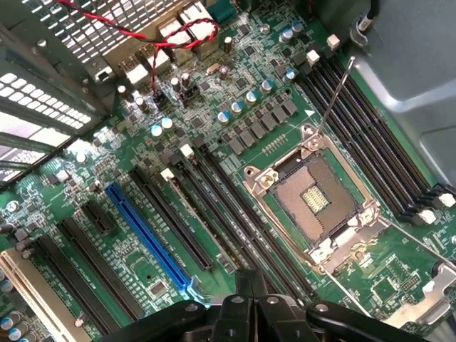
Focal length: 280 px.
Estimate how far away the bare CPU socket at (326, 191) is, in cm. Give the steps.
Real size ≈ 7.8 cm
Opposite edges: (276, 228), (355, 171)
Apparent size = √((355 - 276)² + (228 - 171)²) = 97 px
Distance from the camera = focal length × real size / apparent size = 280 × 7.8 / 97 = 22.5 cm
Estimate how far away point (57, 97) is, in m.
0.146
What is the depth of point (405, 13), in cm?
16.8
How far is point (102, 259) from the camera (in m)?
0.202
